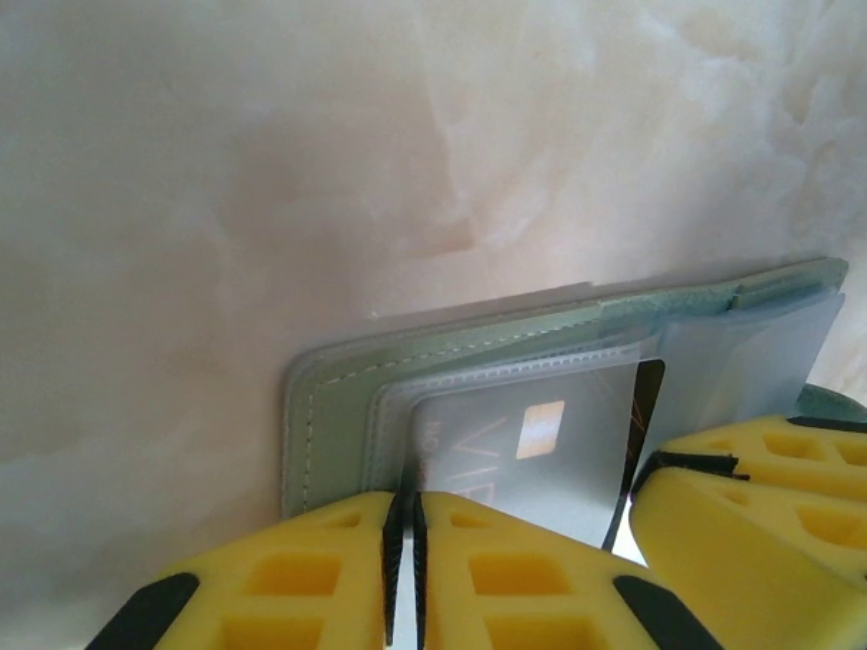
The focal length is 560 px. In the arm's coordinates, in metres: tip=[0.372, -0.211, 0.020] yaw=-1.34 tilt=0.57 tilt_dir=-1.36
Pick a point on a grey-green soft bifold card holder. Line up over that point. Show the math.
Grey-green soft bifold card holder: pixel (513, 406)
Spot straight below the gripper: (405, 517)
Gap right in the picture ≈ 0.020 m
Gap up in the picture ≈ 0.016 m
Picture right, in the arm's axes = (cos(yaw), sin(yaw)) = (cos(-1.34), sin(-1.34)) = (0.229, -0.973)
Picture up, in the arm's axes = (-sin(yaw), cos(yaw)) = (0.973, 0.229)
Move = gap right * picture right + gap up * picture up = 0.020 * (0.229, -0.973) + 0.016 * (0.973, 0.229) = (0.020, -0.016) m
New position = tip + move = (0.372, -0.211) + (0.020, -0.016) = (0.392, -0.227) m
Length of the move = sqrt(0.020^2 + (-0.016)^2) = 0.026 m
Lined up to begin with (within 0.02 m)? 0.026 >= 0.02, so no
